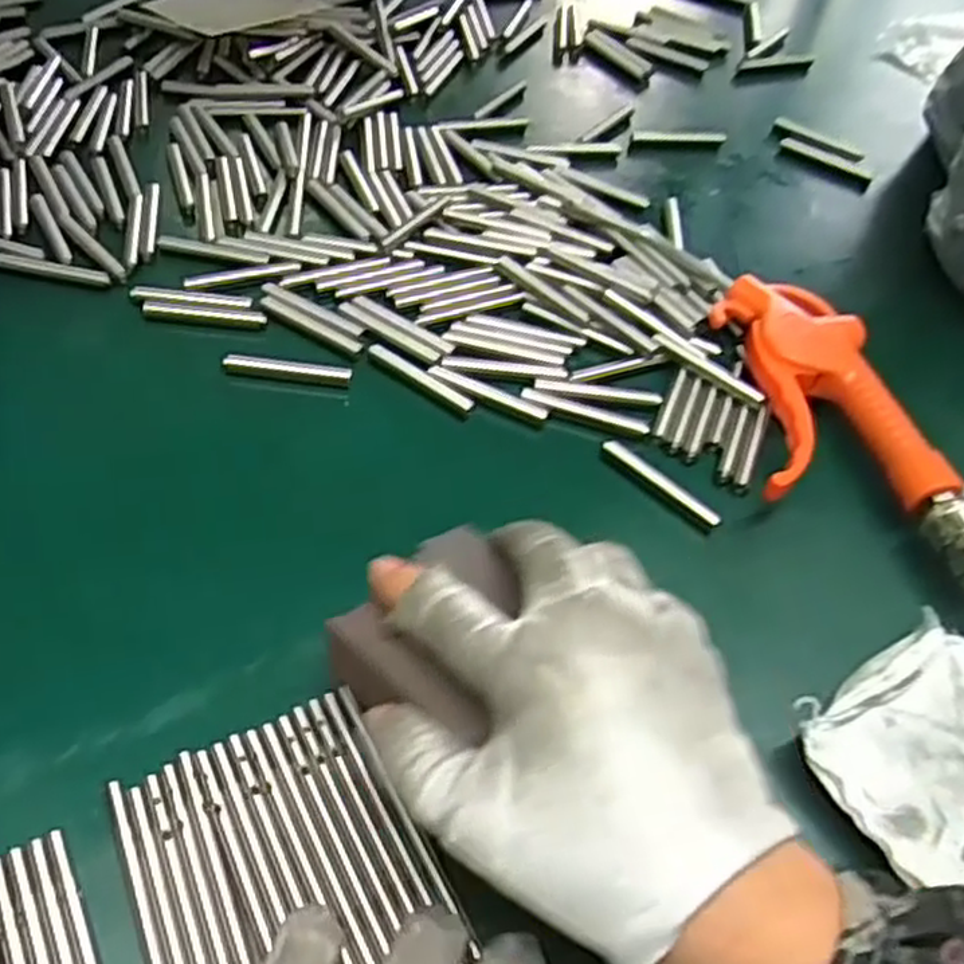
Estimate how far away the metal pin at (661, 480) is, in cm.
39.3
